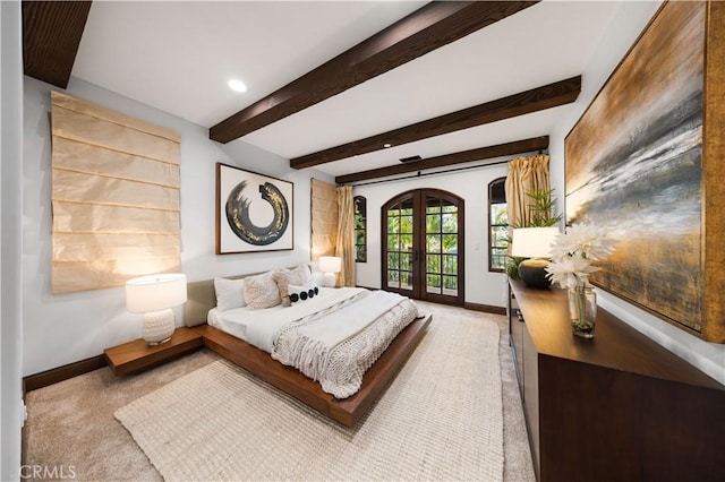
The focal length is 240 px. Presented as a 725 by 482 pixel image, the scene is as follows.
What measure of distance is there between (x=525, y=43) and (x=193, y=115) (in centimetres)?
309

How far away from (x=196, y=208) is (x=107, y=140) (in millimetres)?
902

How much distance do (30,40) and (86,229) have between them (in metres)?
1.30

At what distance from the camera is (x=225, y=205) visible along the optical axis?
3.03 meters

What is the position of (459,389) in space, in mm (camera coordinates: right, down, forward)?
(771, 1186, 1921)

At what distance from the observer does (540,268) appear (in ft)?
6.70

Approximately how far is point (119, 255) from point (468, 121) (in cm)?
354

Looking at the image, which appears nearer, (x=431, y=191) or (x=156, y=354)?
(x=156, y=354)

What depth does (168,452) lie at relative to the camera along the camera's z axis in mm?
1395

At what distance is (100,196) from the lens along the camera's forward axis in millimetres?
2094

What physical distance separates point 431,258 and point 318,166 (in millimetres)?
2644

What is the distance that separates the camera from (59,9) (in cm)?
129

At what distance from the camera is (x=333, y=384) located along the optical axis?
5.49 feet

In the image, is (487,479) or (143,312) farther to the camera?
(143,312)

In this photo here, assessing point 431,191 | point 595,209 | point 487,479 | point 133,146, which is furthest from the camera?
point 431,191

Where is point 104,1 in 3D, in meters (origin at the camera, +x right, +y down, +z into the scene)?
(-1.45, -1.34, 1.35)

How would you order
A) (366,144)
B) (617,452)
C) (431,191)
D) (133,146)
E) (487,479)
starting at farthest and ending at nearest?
1. (431,191)
2. (366,144)
3. (133,146)
4. (487,479)
5. (617,452)

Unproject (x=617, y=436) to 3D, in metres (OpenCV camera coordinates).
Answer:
(0.94, 0.72, 0.89)

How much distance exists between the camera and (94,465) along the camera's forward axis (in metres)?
1.31

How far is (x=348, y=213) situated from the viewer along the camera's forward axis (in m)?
4.88

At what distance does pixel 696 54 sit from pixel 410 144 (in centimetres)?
274

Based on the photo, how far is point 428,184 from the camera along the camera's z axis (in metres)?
4.28

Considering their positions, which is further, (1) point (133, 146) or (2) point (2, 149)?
(1) point (133, 146)
